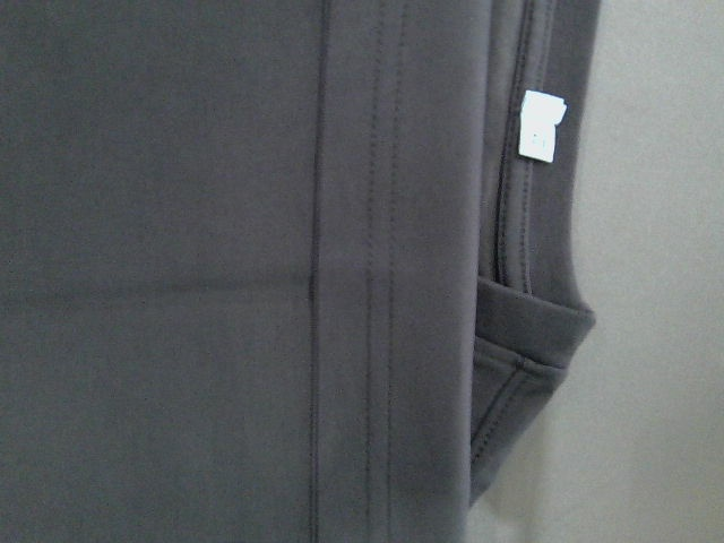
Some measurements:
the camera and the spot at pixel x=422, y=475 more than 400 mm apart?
no

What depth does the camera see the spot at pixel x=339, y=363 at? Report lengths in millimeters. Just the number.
153

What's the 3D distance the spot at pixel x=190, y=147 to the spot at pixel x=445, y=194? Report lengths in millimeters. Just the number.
74

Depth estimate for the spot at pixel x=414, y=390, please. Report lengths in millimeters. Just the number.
155

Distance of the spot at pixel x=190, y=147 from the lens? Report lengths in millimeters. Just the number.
146

